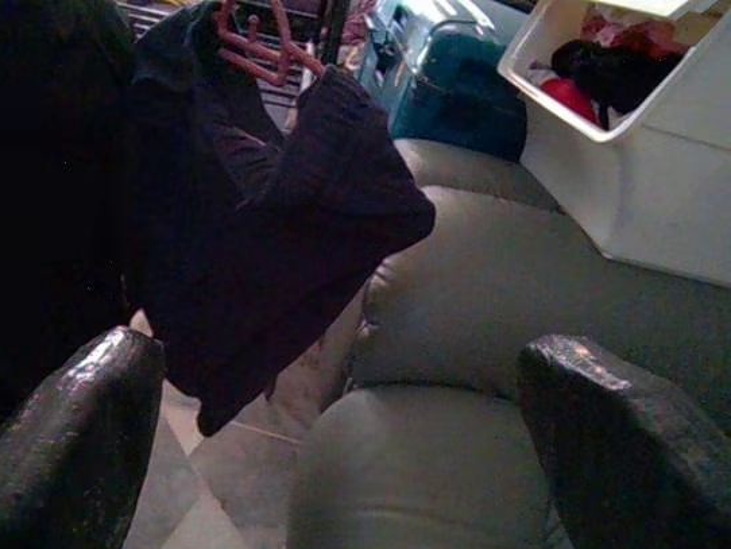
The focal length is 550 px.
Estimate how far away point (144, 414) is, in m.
0.09
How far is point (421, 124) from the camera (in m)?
0.87
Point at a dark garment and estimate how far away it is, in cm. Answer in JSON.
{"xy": [265, 228], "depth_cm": 38.6}
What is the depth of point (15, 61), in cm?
34.4
